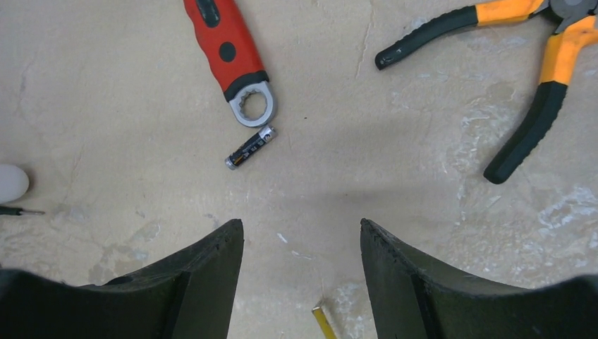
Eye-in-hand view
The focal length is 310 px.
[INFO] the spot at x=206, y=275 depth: 91 millimetres
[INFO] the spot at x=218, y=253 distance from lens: 103 millimetres
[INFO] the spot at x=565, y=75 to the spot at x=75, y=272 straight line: 387 millimetres
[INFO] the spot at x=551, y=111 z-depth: 160 millimetres
